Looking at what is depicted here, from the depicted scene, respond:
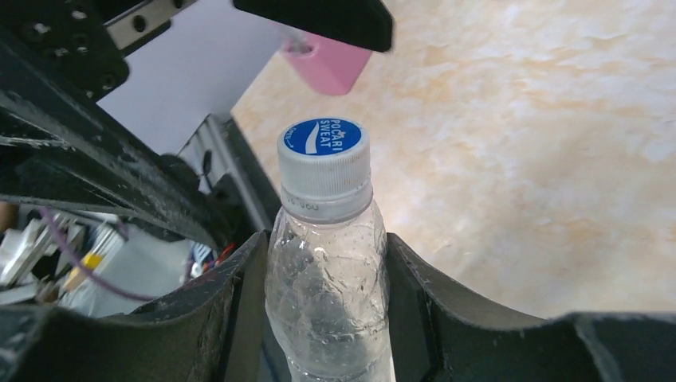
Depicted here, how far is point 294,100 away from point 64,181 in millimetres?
435

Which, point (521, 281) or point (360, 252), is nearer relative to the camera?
point (360, 252)

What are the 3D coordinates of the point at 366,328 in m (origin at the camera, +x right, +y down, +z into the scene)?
(0.010, 0.048, 0.122)

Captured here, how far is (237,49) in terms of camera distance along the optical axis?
2.092ft

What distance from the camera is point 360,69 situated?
435 millimetres

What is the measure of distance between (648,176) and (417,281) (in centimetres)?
21.5

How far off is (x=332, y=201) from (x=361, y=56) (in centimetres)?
36.8

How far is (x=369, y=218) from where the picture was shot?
0.118 meters

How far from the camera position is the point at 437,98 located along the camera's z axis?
0.345 metres

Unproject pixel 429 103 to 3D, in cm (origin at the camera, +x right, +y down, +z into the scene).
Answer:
(9.2, -9.2, 34.9)

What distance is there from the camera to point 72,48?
0.109 meters

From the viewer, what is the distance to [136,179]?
7.4 cm

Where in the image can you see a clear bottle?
[328,298]

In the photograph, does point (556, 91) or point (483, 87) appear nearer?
point (556, 91)

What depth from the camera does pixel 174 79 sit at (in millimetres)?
621

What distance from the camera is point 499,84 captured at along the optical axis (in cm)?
30.6

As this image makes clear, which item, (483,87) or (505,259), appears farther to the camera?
(483,87)

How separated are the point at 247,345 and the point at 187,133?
67.4 cm
